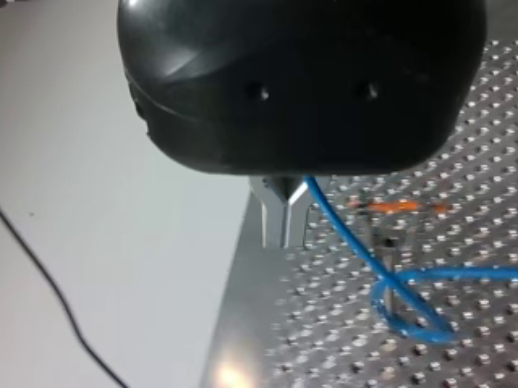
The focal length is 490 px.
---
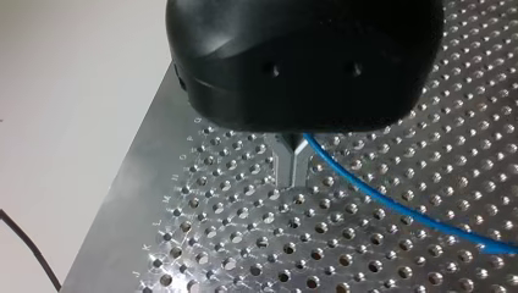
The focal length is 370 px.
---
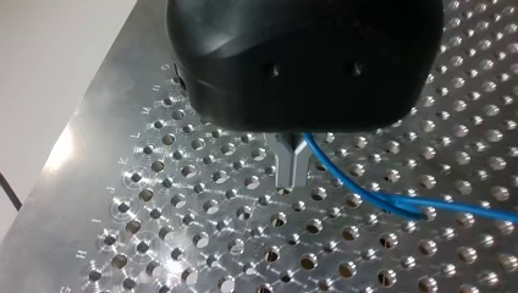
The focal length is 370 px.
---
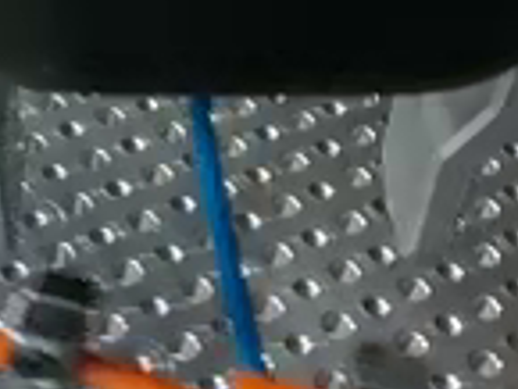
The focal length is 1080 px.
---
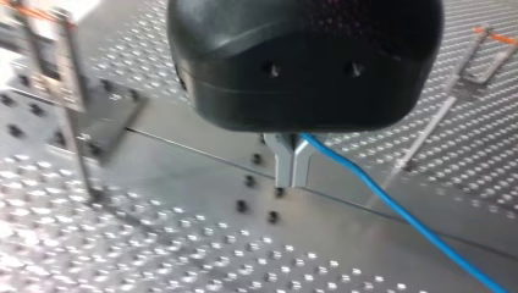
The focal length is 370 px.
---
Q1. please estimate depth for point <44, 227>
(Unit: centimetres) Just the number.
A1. 28.7

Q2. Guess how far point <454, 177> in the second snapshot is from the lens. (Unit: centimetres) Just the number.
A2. 29.2

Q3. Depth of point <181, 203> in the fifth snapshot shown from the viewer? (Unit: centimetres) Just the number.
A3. 32.5

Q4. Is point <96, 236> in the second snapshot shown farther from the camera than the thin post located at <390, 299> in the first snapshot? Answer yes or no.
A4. no

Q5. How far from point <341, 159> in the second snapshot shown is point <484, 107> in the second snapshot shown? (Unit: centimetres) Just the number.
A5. 13.8

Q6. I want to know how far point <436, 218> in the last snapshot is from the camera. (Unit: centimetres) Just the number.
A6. 37.7

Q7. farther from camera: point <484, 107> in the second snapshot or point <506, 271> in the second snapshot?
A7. point <484, 107> in the second snapshot

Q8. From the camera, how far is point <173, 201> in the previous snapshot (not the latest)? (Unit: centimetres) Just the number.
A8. 32.6

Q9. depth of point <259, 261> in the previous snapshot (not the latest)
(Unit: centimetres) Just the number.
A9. 31.6

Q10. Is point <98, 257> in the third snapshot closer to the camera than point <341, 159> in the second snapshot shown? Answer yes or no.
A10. yes

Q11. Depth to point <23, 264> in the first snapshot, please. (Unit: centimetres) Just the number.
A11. 46.5

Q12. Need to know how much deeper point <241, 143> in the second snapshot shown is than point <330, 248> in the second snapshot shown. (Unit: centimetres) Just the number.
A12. 5.2

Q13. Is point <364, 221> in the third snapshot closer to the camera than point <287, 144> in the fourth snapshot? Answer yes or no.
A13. yes

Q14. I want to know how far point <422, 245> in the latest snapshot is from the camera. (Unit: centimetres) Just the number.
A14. 35.2

